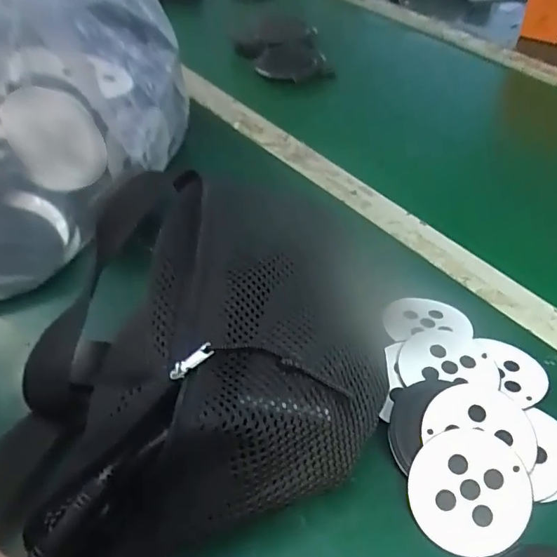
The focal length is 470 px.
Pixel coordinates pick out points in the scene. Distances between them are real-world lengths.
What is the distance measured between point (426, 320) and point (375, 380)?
90 millimetres

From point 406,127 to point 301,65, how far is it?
0.576ft

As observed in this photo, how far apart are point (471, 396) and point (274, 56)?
0.556 m

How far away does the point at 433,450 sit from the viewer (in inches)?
9.02

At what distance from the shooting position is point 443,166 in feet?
2.476

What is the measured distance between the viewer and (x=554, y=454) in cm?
23.2

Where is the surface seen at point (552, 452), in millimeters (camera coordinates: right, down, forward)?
(154, 98, 232)

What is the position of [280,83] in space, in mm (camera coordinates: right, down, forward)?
(11, -234, 626)

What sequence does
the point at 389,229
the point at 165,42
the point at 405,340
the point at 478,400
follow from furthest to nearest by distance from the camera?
the point at 165,42 → the point at 389,229 → the point at 405,340 → the point at 478,400

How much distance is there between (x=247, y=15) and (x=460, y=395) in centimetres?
88.0

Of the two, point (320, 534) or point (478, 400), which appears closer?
point (320, 534)

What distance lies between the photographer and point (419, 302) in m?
0.326

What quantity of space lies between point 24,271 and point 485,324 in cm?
30.0

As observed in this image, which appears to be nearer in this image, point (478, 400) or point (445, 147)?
point (478, 400)

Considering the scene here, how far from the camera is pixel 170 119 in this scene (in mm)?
444

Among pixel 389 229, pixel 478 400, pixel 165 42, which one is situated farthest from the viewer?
pixel 165 42

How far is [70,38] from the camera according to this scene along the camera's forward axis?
39.9 centimetres

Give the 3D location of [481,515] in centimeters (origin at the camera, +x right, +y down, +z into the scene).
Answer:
(10.2, 11.9, 20.9)

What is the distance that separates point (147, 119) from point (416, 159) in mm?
471

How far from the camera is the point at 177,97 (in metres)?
0.464

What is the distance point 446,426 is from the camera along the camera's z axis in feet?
0.779

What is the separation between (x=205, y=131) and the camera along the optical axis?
56.0cm

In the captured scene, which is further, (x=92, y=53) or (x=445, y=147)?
(x=445, y=147)
